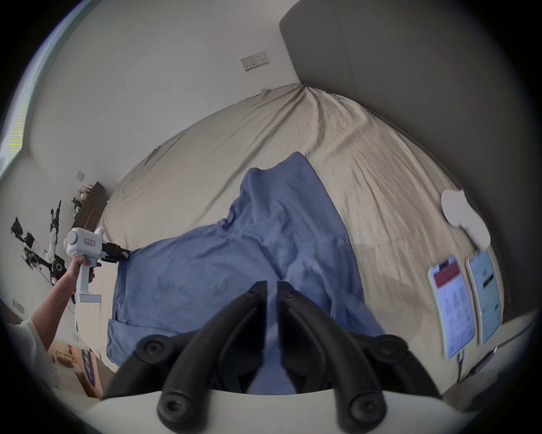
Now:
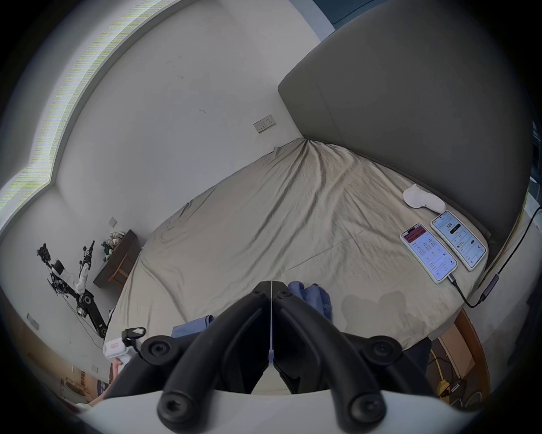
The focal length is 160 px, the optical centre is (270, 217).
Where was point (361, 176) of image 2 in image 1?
[378, 144]
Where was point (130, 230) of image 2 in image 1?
[98, 183]
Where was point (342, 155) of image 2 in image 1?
[351, 110]
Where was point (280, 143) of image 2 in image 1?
[271, 85]
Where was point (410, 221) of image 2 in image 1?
[443, 246]
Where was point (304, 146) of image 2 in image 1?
[299, 92]
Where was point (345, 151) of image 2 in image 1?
[356, 106]
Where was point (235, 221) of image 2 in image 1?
[190, 178]
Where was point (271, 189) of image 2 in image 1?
[245, 138]
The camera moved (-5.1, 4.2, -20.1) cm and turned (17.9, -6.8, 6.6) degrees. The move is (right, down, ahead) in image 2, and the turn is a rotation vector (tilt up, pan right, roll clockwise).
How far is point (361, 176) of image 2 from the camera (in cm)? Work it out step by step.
Match in image 1: (378, 144)
Lens distortion: too large to triangulate
Estimated depth ≈ 51.8 cm
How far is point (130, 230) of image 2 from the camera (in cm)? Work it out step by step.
Match in image 1: (98, 183)
Lens distortion: too large to triangulate
Estimated depth ≈ 154.7 cm
